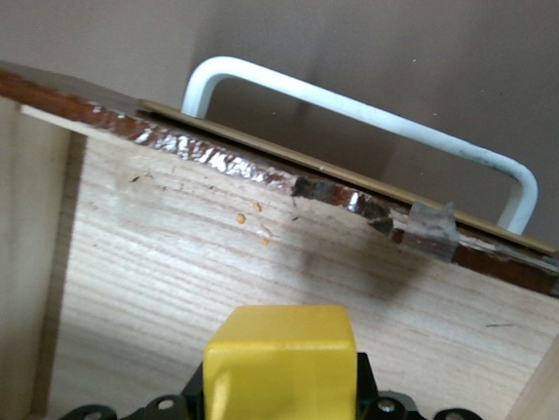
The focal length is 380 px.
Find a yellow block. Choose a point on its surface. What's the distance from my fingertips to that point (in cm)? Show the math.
Where the fingertips would meet: pixel (289, 372), depth ≈ 16.4 cm
Yellow block: pixel (279, 362), depth ≈ 12.1 cm
Ahead = object depth − fingertip depth = 12.1 − 16.4 = -4.3 cm
Right of the fingertips ≈ 0.0 cm
Down from the fingertips ≈ -1.9 cm
Straight-line distance = √(ahead² + right² + down²) = √((-4.3)² + 0.0² + (-1.9)²) = 4.7 cm
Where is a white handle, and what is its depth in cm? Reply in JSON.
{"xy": [217, 68], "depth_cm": 16.5}
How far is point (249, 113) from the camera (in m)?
0.311
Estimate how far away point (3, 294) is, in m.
0.202
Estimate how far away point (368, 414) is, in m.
0.110
